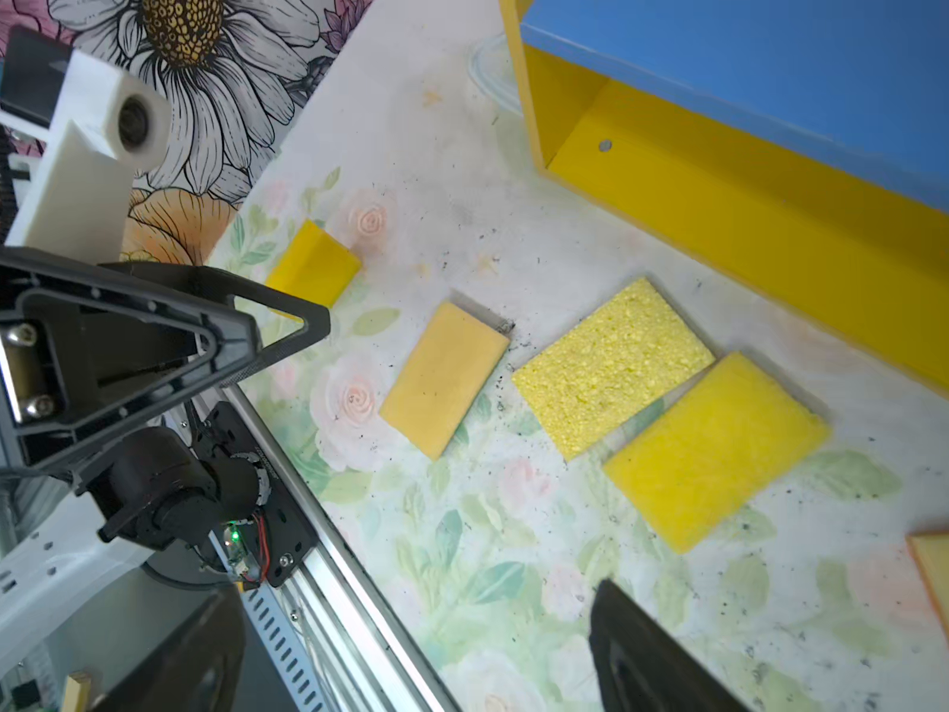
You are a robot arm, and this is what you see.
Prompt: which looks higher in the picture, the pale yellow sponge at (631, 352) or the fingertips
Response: the pale yellow sponge at (631, 352)

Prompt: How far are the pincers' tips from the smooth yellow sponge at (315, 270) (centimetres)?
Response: 33.1 cm

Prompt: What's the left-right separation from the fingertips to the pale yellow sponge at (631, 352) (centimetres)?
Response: right 16.1 cm

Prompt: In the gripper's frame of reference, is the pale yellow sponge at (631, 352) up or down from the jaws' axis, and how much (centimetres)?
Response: down 2.9 cm

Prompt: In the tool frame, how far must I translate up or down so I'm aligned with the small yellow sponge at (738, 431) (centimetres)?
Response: down 5.8 cm

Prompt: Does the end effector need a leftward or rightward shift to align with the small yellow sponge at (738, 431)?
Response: right

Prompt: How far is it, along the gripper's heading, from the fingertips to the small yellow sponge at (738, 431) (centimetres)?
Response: 15.3 cm

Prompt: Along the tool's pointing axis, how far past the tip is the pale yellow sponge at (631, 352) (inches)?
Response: 8.1 in

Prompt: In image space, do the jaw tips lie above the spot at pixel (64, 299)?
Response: no

